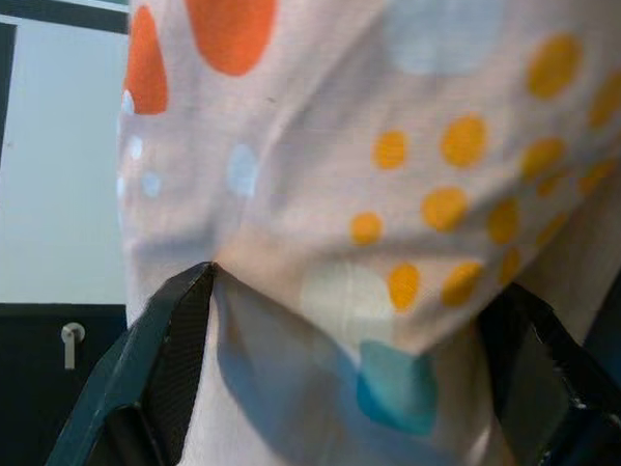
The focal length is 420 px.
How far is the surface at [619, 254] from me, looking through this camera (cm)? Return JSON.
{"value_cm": 8.6}
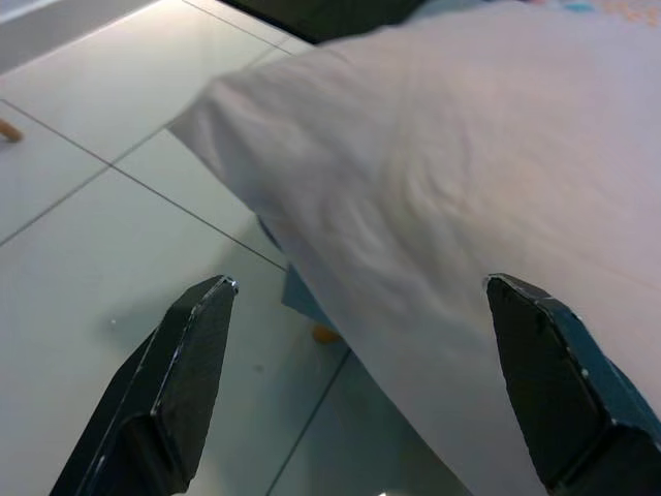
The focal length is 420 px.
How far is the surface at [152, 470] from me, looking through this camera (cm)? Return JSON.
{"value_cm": 7.1}
